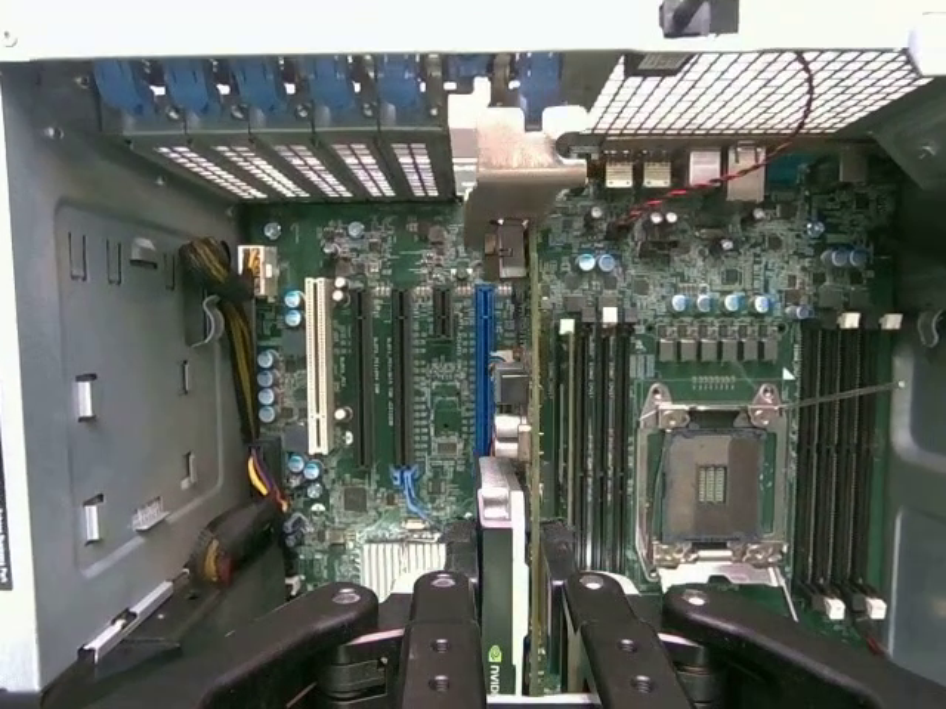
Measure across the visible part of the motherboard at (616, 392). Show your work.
Actual span ~ 30.9 cm
Edges: (259, 396), (871, 390)
Span in pixels = sqrt((871 - 259)**2 + (396 - 390)**2) = 612 px
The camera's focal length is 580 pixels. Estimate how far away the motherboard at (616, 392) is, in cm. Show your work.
Depth = focal length * actual span / span in pixels = 580 * 30.9 / 612 = 29.3 cm
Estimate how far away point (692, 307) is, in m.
0.29
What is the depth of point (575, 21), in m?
0.14
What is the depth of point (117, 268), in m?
0.20
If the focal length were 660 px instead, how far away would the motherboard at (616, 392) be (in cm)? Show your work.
Depth = focal length * actual span / span in pixels = 660 * 30.9 / 612 = 33.3 cm
